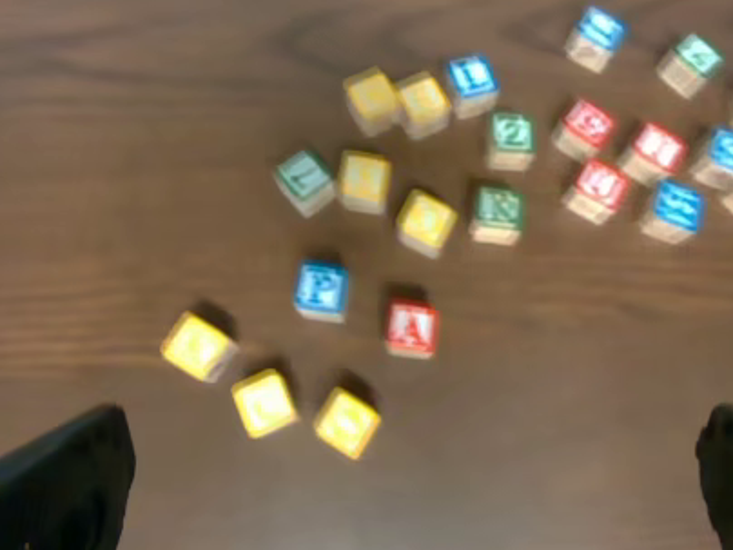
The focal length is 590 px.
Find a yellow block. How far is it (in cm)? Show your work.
Position in the image: (347, 422)
Endpoints: (322, 408), (370, 437)
Size in pixels = √((370 - 322)² + (437 - 408)²) = 56 px
Real size ≈ 3.5 cm
Distance from the camera = focal length × real size / size in pixels = 590 × 3.5 / 56 = 36.9 cm
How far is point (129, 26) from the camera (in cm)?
48.2
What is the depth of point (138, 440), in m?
0.383
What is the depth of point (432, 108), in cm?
43.6
